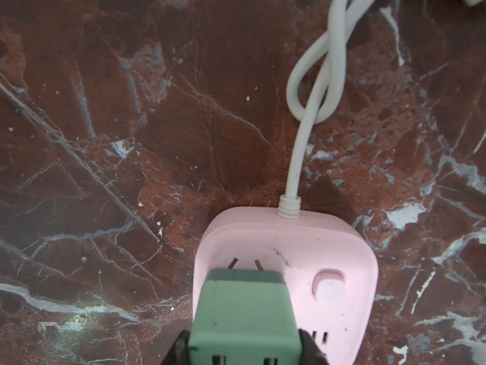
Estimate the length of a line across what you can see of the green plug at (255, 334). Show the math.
Physical size ≈ 3.8 cm
Endpoints: (191, 331), (299, 336)
Size in pixels = sqrt((299 - 191)^2 + (336 - 331)^2) = 108 px
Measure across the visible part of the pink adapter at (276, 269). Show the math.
Physical size ≈ 9.9 cm
Endpoints: (202, 238), (370, 310)
Size in pixels = sqrt((370 - 202)^2 + (310 - 238)^2) = 183 px
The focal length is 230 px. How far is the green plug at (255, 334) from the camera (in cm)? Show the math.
Depth = focal length * physical size / size in pixels = 230 * 3.8 / 108 = 8.1 cm
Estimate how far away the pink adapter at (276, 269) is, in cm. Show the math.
Depth = focal length * physical size / size in pixels = 230 * 9.9 / 183 = 12.4 cm
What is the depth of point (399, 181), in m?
0.135
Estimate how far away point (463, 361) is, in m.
0.171
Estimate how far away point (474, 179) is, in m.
0.133
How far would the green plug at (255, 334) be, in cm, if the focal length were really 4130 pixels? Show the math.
Depth = focal length * physical size / size in pixels = 4130 * 3.8 / 108 = 145.3 cm
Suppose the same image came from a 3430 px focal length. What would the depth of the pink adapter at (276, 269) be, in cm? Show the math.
Depth = focal length * physical size / size in pixels = 3430 * 9.9 / 183 = 185.6 cm
